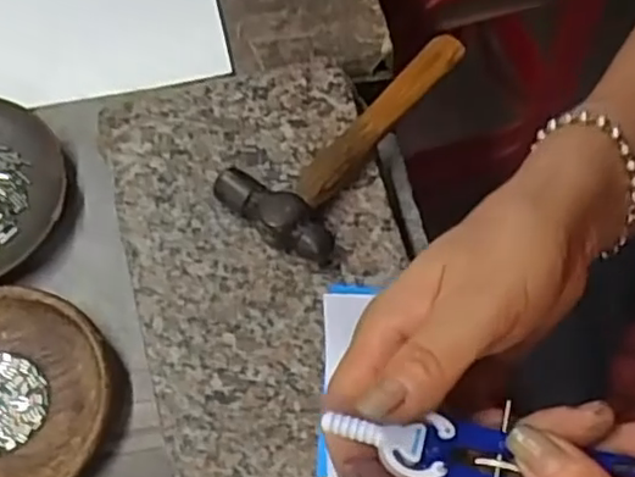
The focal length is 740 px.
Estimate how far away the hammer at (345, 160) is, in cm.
37.3
